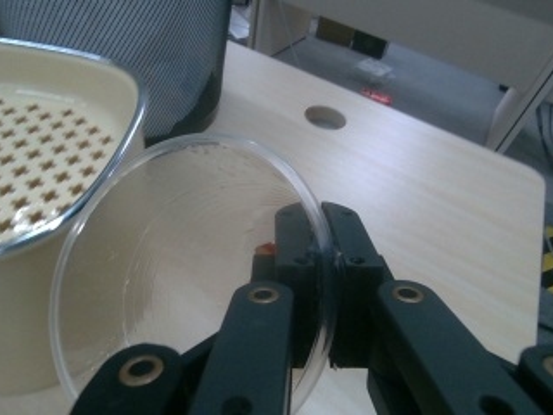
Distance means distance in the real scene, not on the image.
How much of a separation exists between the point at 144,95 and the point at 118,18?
0.402ft

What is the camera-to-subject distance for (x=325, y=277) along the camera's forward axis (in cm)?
8.3

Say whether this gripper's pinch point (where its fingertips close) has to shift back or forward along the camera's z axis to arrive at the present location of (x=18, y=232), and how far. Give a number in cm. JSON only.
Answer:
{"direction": "forward", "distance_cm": 3.9}

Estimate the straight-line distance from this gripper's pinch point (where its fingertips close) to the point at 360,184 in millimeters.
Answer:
262

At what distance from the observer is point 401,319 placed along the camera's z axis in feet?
0.21

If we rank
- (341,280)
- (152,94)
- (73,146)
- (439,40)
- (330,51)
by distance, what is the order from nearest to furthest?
(341,280) < (73,146) < (152,94) < (439,40) < (330,51)

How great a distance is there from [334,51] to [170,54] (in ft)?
6.66

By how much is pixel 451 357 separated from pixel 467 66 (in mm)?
1642

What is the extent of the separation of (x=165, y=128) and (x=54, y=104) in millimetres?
141

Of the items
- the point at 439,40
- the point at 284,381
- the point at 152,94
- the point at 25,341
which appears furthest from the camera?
the point at 439,40

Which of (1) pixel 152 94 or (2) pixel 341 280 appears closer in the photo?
(2) pixel 341 280

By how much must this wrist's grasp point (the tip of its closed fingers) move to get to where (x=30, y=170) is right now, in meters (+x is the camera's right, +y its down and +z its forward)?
(-0.124, -0.024, 0.062)

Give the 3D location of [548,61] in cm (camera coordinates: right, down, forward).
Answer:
(94.3, -50.7, 128.9)

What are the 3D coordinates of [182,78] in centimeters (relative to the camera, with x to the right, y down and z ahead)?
(-8.3, -11.3, 33.0)

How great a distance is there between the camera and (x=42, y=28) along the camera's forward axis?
271mm

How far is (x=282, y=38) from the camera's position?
194.9 centimetres

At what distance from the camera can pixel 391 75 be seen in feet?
6.72

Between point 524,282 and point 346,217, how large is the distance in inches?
11.26

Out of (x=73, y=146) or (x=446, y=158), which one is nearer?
(x=73, y=146)

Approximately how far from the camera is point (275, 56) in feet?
6.49

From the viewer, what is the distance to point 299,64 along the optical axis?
1.97 m

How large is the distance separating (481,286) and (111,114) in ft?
0.97

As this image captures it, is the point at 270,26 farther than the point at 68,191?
Yes

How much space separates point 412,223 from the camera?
33.7 cm

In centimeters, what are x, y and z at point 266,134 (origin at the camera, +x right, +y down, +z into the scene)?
(-1.0, -7.7, 39.6)

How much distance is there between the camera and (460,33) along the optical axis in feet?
4.50

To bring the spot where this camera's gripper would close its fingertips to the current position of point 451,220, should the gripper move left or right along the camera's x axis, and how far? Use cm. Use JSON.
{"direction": "right", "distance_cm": 15.4}
